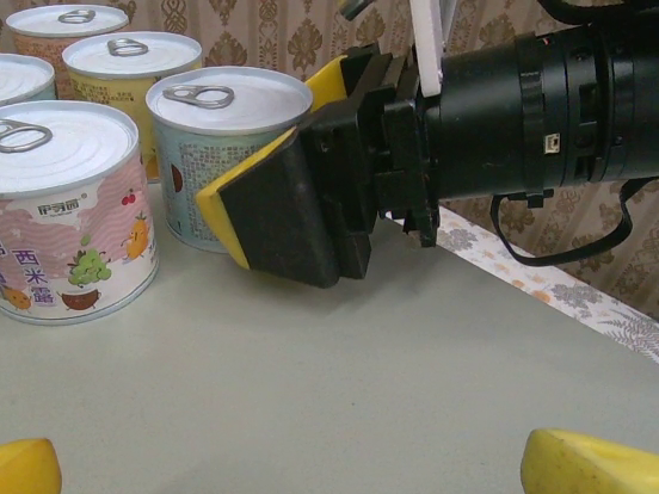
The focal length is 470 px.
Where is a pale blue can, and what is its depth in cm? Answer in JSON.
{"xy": [222, 131], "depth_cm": 18.4}
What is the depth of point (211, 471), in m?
0.143
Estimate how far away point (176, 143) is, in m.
0.193
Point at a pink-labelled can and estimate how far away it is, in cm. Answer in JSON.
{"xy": [39, 215], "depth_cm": 15.3}
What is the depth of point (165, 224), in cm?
24.1
